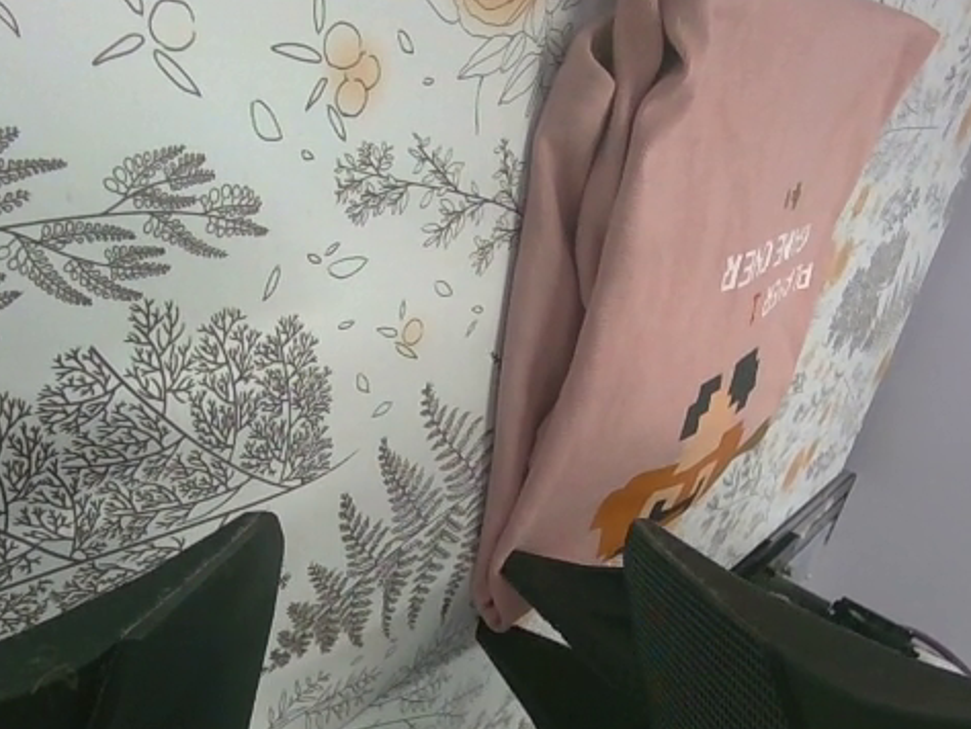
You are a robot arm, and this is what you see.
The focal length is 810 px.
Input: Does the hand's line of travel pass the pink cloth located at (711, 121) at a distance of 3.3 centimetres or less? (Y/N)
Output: N
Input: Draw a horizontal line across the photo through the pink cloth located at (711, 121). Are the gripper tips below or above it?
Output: below
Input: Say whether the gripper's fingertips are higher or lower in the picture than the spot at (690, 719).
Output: higher
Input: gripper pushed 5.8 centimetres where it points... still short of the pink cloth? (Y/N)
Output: Y
